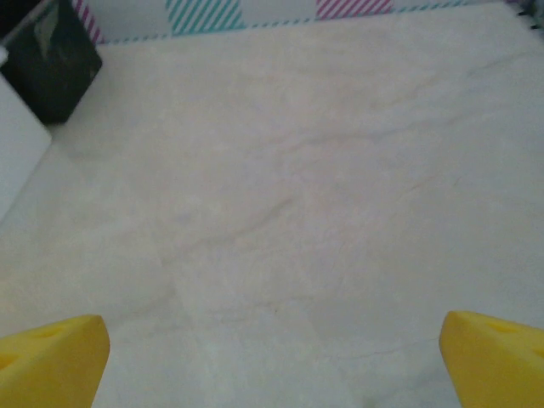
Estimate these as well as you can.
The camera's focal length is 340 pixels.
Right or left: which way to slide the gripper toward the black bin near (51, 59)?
Left

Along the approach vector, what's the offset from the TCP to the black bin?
24.0 cm

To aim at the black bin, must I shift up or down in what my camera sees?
Up

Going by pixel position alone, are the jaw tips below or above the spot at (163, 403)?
Above

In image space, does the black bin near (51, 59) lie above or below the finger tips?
Above

